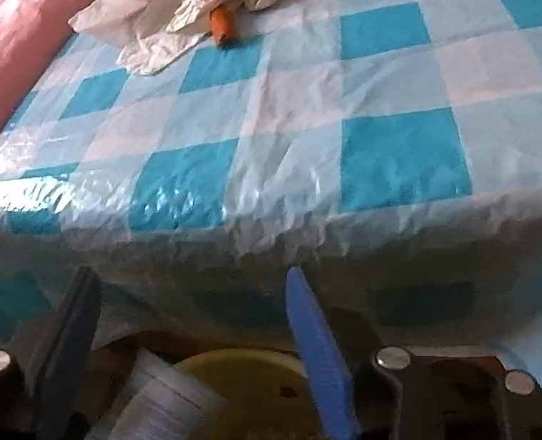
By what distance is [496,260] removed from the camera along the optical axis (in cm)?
18.1

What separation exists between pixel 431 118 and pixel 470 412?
15.5cm

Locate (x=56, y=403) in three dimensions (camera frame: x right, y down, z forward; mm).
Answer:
(-40, 38, 74)

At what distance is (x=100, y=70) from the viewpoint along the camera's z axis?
1.144 feet

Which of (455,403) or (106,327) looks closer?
(455,403)

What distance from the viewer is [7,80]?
1.213 ft

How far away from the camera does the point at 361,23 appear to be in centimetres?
26.5

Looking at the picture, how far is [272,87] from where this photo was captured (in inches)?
9.94

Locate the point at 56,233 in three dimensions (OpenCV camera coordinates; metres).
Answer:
(-0.133, 0.011, 0.254)

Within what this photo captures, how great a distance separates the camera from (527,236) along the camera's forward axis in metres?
0.165

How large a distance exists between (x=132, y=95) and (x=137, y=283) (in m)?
0.138

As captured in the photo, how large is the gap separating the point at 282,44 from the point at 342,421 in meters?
0.256

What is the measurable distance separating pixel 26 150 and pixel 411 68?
284mm

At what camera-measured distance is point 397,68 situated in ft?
0.744

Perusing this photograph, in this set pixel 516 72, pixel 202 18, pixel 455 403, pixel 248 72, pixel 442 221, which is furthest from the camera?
pixel 202 18

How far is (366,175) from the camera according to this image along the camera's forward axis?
0.625ft

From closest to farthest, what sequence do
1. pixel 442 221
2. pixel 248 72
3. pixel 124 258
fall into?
1. pixel 442 221
2. pixel 124 258
3. pixel 248 72

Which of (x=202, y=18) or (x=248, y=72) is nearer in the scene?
(x=248, y=72)

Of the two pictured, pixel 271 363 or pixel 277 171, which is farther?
pixel 271 363

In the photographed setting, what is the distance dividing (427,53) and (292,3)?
0.441 ft

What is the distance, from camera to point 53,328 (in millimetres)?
84

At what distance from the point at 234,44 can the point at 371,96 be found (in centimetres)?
12.9

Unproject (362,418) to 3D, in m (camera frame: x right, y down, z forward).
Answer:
(0.017, 0.035, 0.072)
